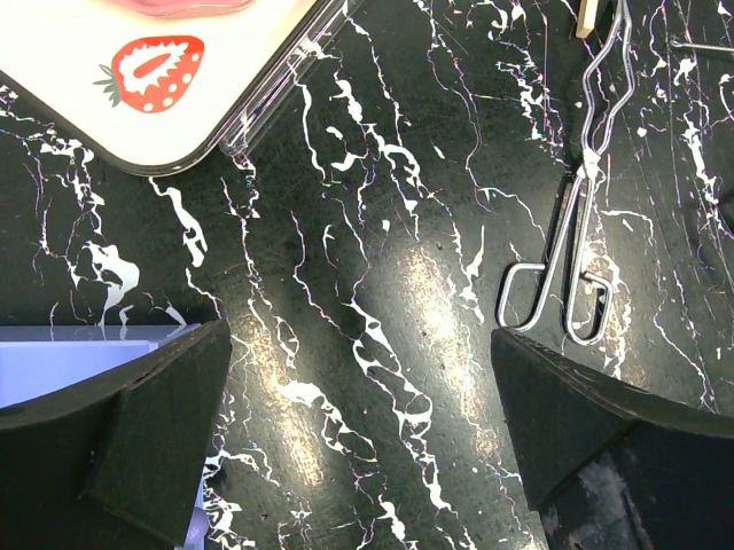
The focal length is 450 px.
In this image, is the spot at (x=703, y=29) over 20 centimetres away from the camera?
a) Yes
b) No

a

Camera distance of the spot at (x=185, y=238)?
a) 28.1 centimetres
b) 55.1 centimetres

a

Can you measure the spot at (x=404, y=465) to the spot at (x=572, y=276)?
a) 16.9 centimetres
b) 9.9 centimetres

a

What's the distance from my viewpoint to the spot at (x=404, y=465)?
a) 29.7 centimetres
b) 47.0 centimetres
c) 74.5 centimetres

a

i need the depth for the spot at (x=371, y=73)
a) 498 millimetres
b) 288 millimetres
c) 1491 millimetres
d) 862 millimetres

b

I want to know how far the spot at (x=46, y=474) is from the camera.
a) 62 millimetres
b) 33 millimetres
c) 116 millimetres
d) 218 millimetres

a

